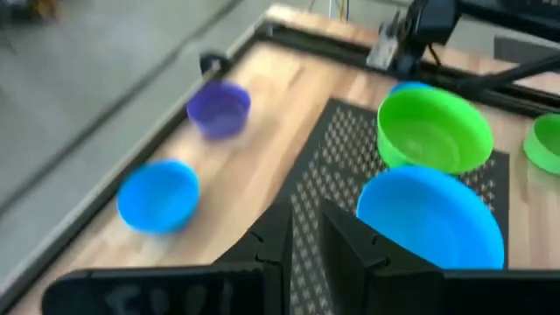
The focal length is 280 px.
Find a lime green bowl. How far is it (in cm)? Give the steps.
Location: (541, 143)
Edges: (541, 116), (541, 168)
Apparent size = 168 - 116 = 52 px
Real size ≈ 9.6 cm
Depth = focal length · real size / apparent size = 280 · 9.6 / 52 = 51.7 cm
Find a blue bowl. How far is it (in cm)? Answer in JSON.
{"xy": [418, 206], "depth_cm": 28.2}
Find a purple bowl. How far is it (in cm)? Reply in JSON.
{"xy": [219, 105], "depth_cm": 57.7}
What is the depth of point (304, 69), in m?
0.659
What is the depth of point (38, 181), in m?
1.476
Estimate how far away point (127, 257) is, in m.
0.414
